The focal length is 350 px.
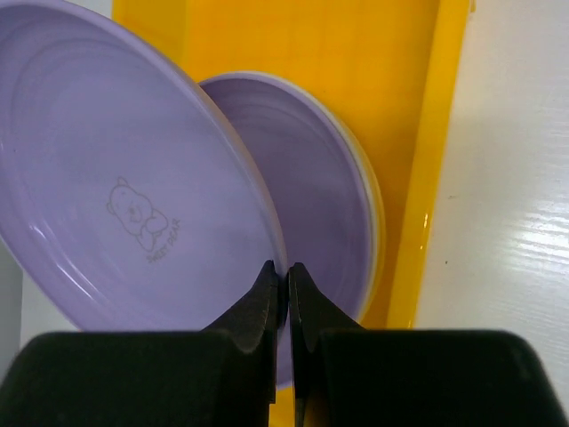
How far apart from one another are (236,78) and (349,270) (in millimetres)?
135

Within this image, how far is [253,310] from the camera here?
0.09 meters

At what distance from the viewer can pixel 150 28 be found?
27.8cm

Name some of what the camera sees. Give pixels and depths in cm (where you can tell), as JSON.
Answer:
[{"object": "cream plate", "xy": [378, 214]}, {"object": "lavender plate", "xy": [116, 197], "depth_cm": 18.5}, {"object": "yellow bin", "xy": [427, 116], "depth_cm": 15.5}]

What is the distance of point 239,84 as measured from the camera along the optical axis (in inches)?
8.43

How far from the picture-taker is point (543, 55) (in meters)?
0.18

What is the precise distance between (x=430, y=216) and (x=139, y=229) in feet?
0.49

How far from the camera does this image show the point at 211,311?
187 mm

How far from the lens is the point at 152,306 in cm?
20.7

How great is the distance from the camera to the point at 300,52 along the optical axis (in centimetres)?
24.9

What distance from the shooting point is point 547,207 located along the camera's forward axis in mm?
184

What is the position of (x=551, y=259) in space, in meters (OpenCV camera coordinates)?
(0.138, 0.022, 0.183)

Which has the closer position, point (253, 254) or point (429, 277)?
point (253, 254)

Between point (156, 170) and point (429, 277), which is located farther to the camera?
point (429, 277)

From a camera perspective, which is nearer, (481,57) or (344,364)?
(344,364)

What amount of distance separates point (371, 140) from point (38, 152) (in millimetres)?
194

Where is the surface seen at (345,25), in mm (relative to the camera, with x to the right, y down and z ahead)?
(36, -128, 232)

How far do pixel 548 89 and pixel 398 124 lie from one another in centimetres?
7.7
